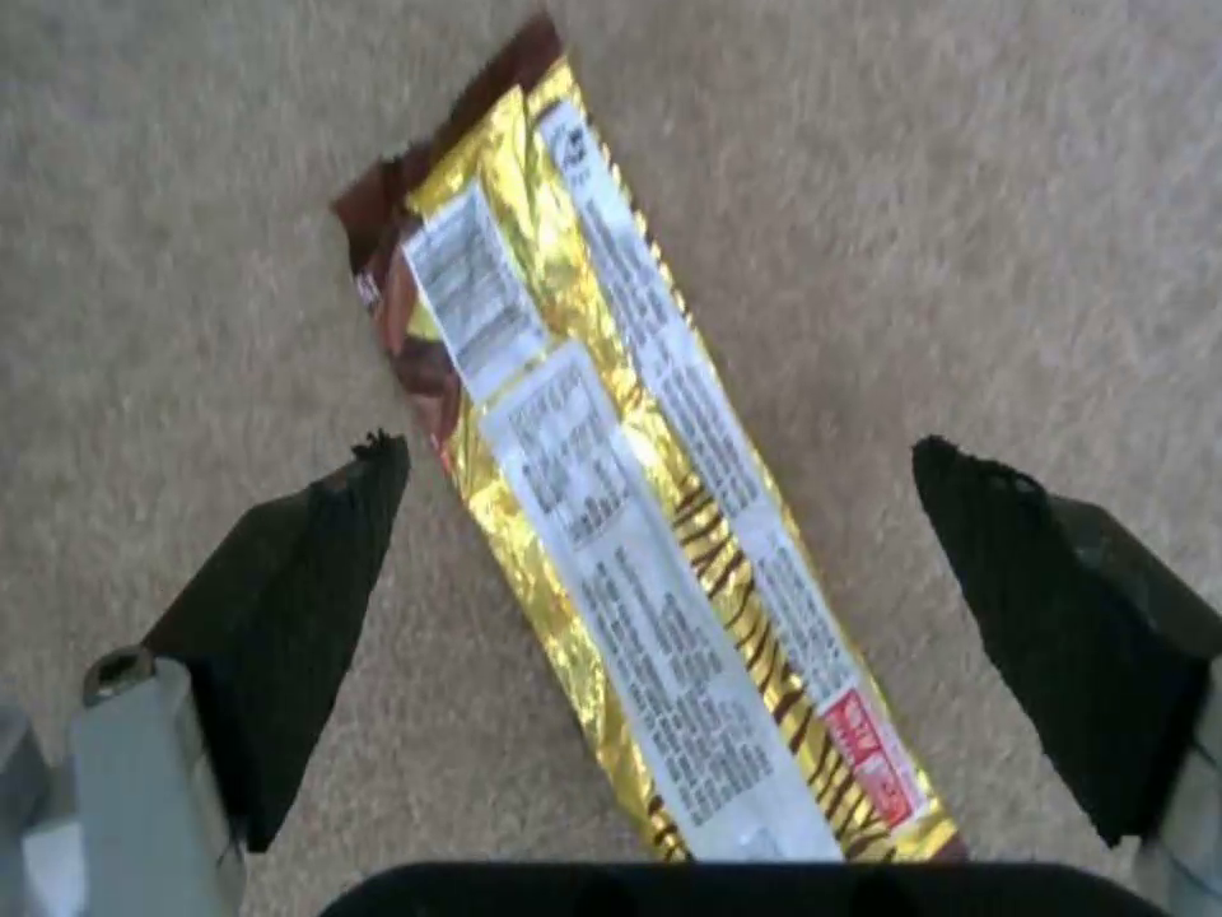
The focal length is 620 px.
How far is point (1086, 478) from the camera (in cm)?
18.9
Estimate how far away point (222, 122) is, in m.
0.176
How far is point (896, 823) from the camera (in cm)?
17.4
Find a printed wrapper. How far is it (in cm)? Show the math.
Position in the image: (549, 358)
Opposite edges: (499, 562), (747, 437)
Apparent size = √((747 - 499)² + (562 - 437)²) = 278 px
Physical size ≈ 7.5 cm
Depth = focal length × physical size / apparent size = 620 × 7.5 / 278 = 16.7 cm
